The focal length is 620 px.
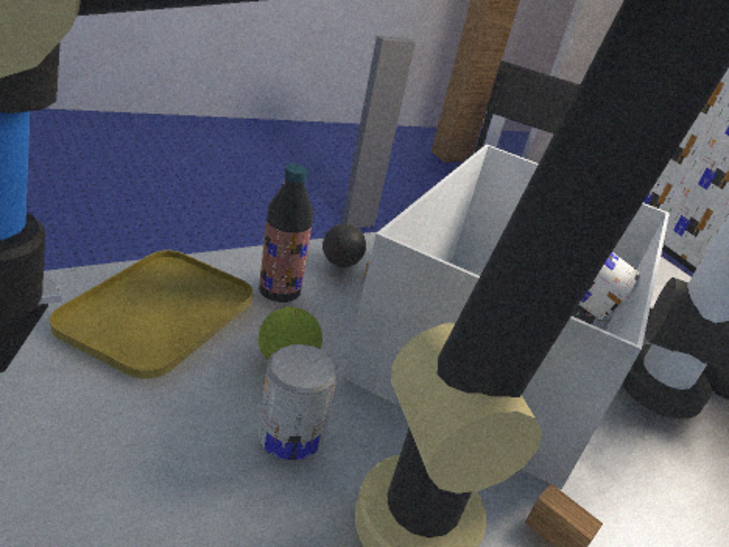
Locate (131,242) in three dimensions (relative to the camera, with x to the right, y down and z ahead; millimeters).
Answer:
(-888, -118, 2414)

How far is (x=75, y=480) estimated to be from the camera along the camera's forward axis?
0.617 metres

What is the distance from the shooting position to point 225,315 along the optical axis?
0.860 m

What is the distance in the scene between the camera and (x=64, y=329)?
0.782 meters

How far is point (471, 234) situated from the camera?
1.074m

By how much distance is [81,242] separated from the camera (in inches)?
92.69

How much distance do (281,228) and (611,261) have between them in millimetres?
447

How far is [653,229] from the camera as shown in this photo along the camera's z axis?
92.3 centimetres

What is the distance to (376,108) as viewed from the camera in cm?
251.1

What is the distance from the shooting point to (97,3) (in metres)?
0.289

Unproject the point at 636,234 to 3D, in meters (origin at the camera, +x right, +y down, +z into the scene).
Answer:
(0.423, -0.060, 0.938)

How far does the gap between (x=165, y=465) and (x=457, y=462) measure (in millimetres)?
322

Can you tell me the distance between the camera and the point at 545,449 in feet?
2.293

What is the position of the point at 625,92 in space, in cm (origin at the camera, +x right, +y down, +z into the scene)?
(16.1, -11.1, 37.3)
